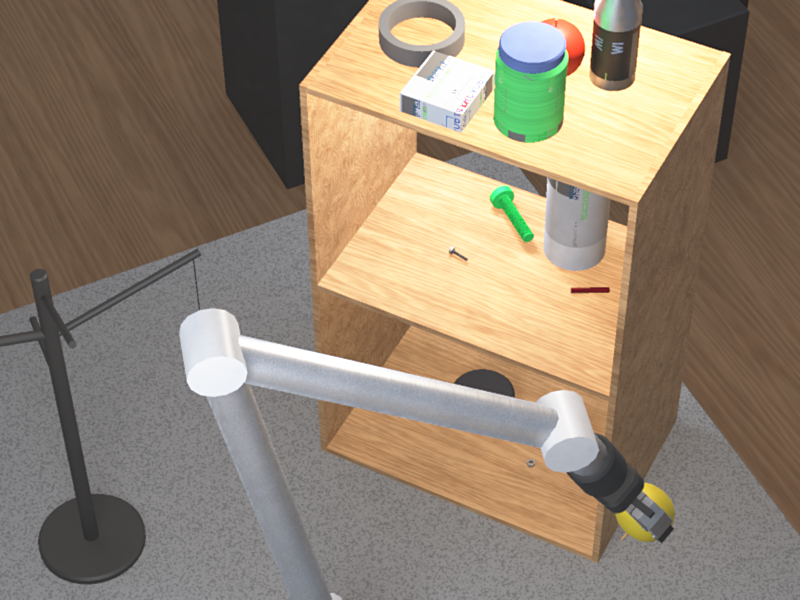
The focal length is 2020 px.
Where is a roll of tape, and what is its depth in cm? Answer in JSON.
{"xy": [420, 10], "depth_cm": 227.4}
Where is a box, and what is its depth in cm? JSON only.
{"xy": [446, 91], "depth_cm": 215.7}
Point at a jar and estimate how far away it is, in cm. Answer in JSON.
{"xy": [530, 82], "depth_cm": 207.1}
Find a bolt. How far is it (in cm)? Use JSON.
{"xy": [506, 203], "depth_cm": 249.7}
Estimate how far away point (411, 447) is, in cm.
266.8
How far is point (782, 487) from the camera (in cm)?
346.4
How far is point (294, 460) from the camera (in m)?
2.67
